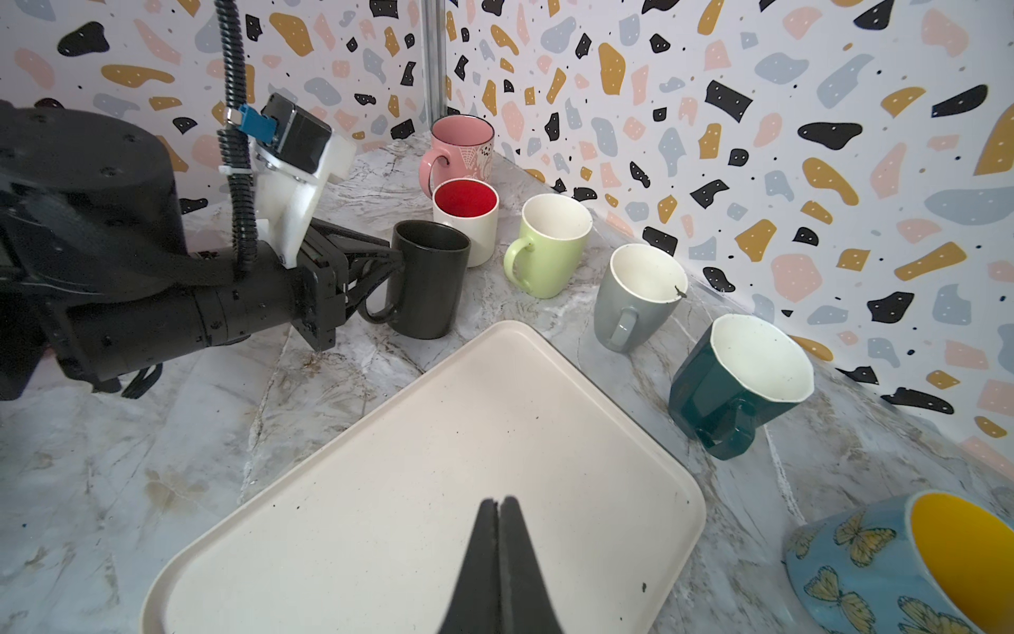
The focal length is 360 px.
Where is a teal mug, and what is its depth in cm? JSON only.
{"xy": [720, 412], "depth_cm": 31.3}
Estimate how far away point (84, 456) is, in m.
0.31
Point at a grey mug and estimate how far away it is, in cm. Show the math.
Pixel: (642, 309)
Edges: (618, 351), (658, 249)
Size in pixels = sqrt((658 - 618)^2 + (351 - 249)^2) = 110 px
Physical size: about 11.7 cm
Distance = focal length * physical size / size in pixels = 360 * 11.7 / 110 = 38.3 cm
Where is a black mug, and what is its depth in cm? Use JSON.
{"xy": [424, 285], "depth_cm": 35.6}
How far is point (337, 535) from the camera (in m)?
0.29
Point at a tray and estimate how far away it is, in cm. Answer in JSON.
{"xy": [339, 553], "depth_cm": 28.1}
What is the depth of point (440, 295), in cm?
36.8
